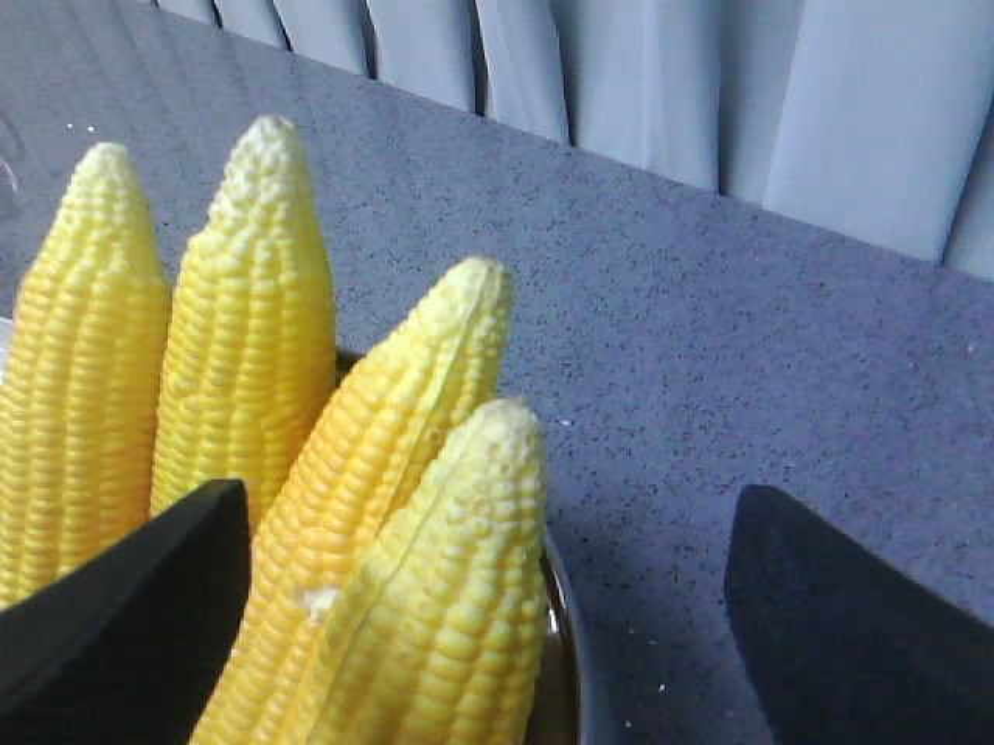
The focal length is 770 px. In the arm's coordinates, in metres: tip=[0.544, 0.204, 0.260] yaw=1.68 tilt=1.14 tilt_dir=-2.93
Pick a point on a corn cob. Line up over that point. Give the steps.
Corn cob: at (250, 348)
Spot straight below the gripper: (518, 596)
Error right in the picture ≈ -0.064 m
Error up in the picture ≈ 0.067 m
Picture right, in the arm's axes = (cos(yaw), sin(yaw)) = (cos(1.68), sin(1.68)) = (-0.109, 0.994)
Picture up, in the arm's axes = (-sin(yaw), cos(yaw)) = (-0.994, -0.109)
Move = error right * picture right + error up * picture up = -0.064 * (-0.109, 0.994) + 0.067 * (-0.994, -0.109) = (-0.060, -0.071) m
New position = tip + move = (0.544, 0.204) + (-0.060, -0.071) = (0.484, 0.133) m
Length of the move = sqrt((-0.060)^2 + (-0.071)^2) = 0.093 m
Lined up before the move (within 0.02 m)? 0.093 >= 0.02, so no
